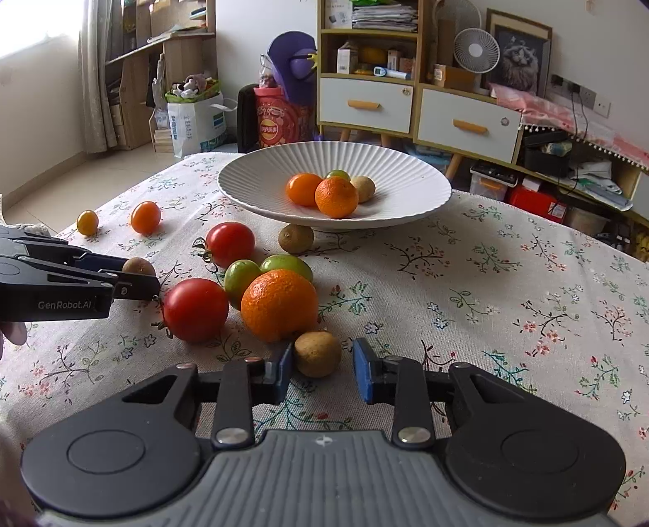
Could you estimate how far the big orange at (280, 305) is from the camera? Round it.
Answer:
6 inches.
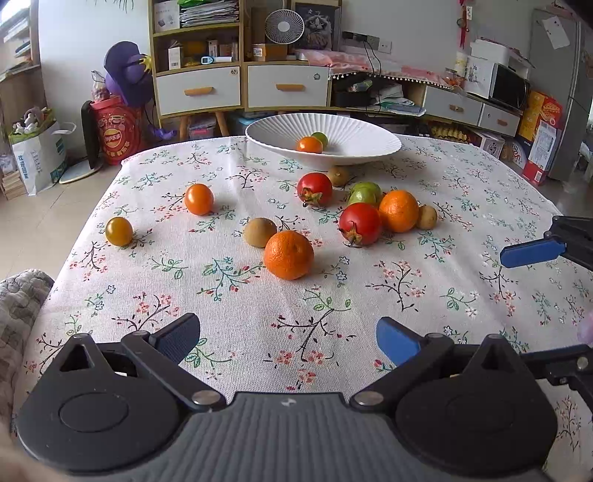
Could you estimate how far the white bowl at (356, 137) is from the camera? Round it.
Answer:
15 inches.
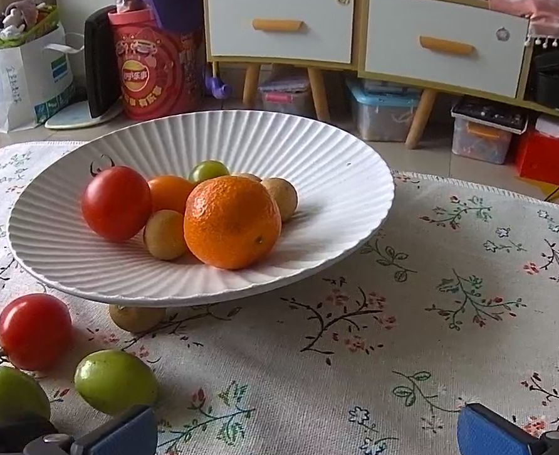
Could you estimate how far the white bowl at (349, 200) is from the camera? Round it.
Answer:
9 inches.
